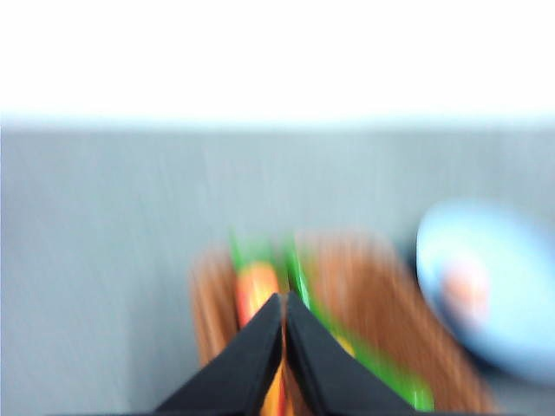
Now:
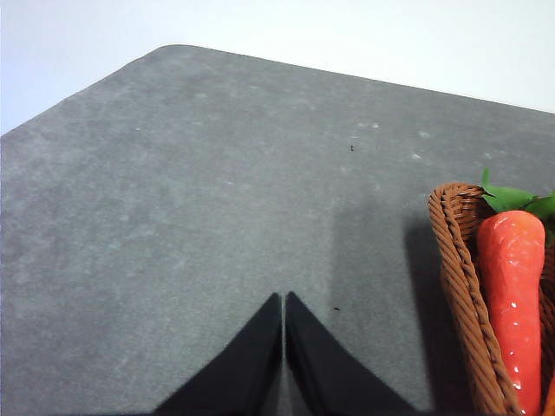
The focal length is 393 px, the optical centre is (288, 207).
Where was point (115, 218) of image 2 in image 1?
out of view
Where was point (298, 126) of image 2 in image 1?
[93, 216]
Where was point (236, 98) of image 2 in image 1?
[20, 197]
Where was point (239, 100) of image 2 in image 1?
[24, 200]
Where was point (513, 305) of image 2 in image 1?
hidden
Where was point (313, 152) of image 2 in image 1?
[110, 244]
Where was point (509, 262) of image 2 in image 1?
hidden
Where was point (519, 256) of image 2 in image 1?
hidden
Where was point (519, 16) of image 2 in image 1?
[278, 67]
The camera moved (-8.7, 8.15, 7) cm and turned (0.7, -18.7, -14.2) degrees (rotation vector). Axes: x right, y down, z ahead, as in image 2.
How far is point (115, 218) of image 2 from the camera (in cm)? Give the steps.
Same point in image 1: out of view, so can't triangulate
Depth ≈ 31.9 cm
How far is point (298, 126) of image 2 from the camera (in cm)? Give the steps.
Same point in image 1: (93, 216)
Lens distortion: small
With the camera's turn undone = (93, 216) rotated by (-0.7, 18.7, 14.2) degrees = (237, 191)
Parallax in y = 191 - 126 = 65 px
Pixels from centre = 191 - 207 = -16 px
Depth = (focal length · move down - pixels from centre · move ahead) / parallax = (393 · 8.15 - (-16) · 7) / 65 = (3202.95 - (-112)) / 65 = 3314.95 / 65 = 51.0 cm
